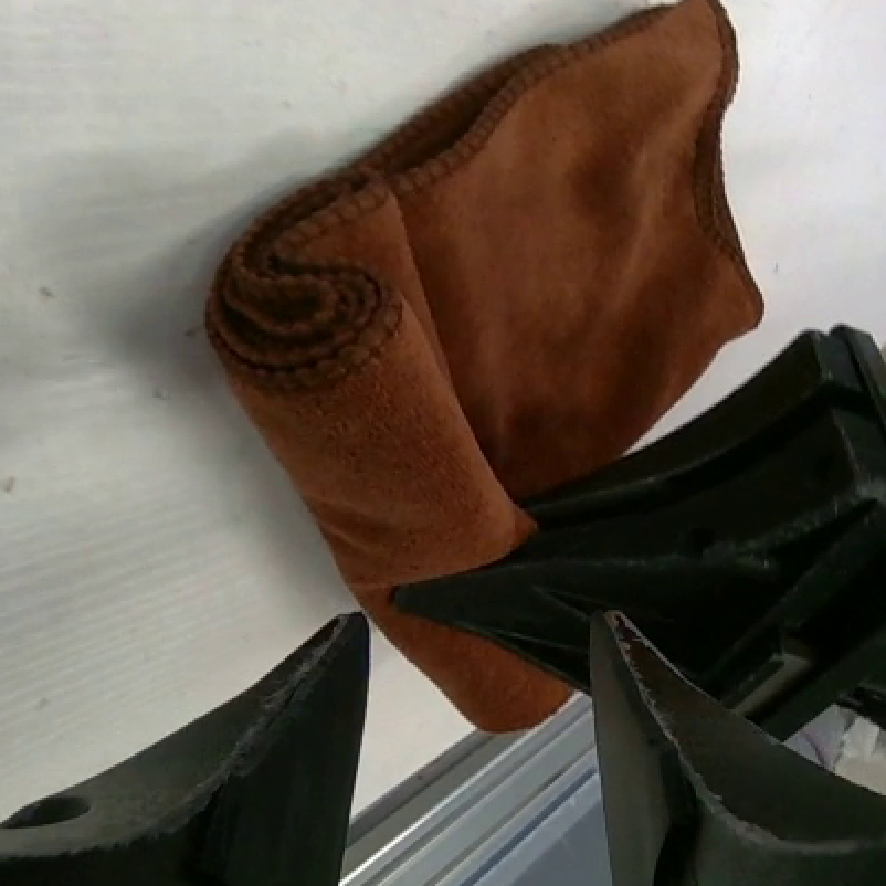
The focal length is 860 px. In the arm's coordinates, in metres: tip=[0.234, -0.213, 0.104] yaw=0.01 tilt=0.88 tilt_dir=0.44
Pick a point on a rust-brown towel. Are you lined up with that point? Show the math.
Rust-brown towel: at (462, 319)
Spot straight below the gripper: (189, 443)
Gap right in the picture ≈ 0.076 m
Gap up in the picture ≈ 0.015 m
Picture right, in the arm's axes = (cos(yaw), sin(yaw)) = (cos(0.01), sin(0.01)) = (1.000, 0.010)
Picture up, in the arm's axes = (-sin(yaw), cos(yaw)) = (-0.010, 1.000)
Move = gap right × picture right + gap up × picture up = 0.076 × (1.000, 0.010) + 0.015 × (-0.010, 1.000) = (0.076, 0.016) m
Goal = tip + move = (0.234, -0.213) + (0.076, 0.016) = (0.310, -0.197) m
Length of the move = √(0.076² + 0.016²) = 0.078 m
Lined up (within 0.02 m)? 0.078 ≥ 0.02, so no
